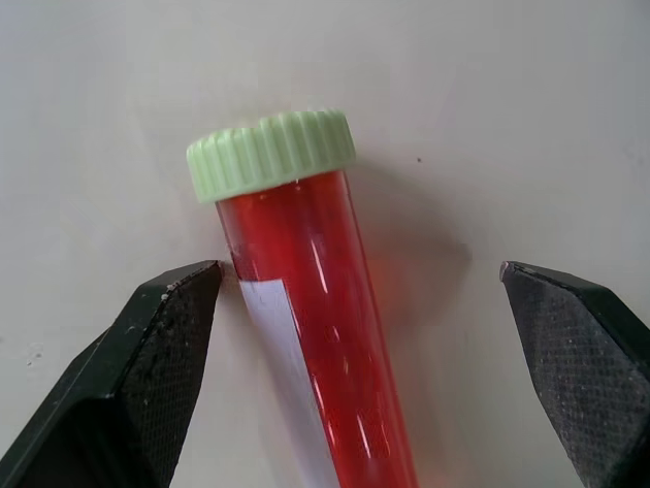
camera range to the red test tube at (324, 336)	8.5cm
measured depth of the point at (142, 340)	6.3cm
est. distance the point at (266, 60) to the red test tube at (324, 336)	6.8cm
